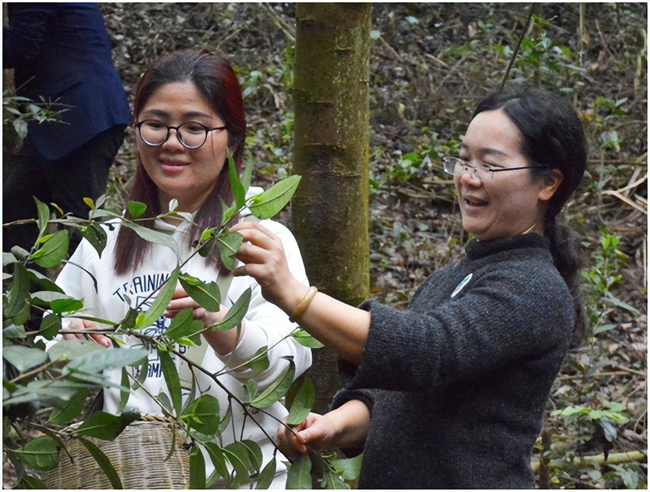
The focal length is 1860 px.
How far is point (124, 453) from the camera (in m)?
3.752
